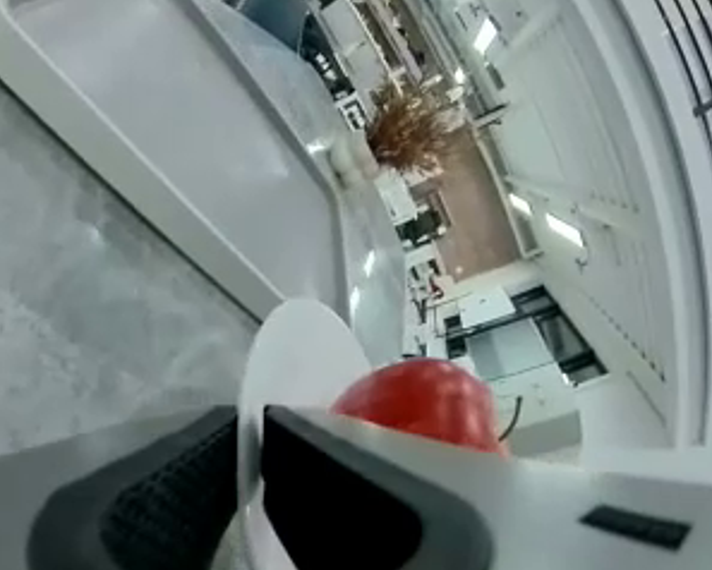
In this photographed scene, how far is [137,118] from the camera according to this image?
0.19 meters

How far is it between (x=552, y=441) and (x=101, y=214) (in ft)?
14.55

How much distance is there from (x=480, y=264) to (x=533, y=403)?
3.07 meters

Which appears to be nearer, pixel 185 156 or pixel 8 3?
pixel 8 3

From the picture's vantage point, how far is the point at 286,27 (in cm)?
70.6

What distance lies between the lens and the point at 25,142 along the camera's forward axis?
0.389 feet

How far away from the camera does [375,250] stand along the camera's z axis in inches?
30.54

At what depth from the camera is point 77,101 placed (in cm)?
12.5

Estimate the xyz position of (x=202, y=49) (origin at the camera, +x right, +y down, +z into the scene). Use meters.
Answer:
(-0.145, -0.242, 0.299)

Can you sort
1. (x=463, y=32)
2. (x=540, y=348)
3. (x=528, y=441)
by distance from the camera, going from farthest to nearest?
(x=540, y=348) → (x=528, y=441) → (x=463, y=32)

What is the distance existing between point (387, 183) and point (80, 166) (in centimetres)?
570.8

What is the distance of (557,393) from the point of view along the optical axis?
378.3cm

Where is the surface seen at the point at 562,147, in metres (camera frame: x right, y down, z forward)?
(2.413, -1.469, 3.939)

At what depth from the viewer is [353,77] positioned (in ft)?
7.88

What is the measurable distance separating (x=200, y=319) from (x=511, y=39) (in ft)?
15.29

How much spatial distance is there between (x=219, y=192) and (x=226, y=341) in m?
0.12

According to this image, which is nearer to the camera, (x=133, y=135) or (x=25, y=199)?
(x=25, y=199)

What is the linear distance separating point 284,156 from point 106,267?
11.51 inches

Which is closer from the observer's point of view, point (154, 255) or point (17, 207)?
point (17, 207)

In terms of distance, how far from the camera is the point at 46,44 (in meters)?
0.12

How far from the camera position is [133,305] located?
167mm

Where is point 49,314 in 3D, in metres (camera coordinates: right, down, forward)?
(-0.128, 0.017, 0.120)

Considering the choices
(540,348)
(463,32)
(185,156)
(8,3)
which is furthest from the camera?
(540,348)
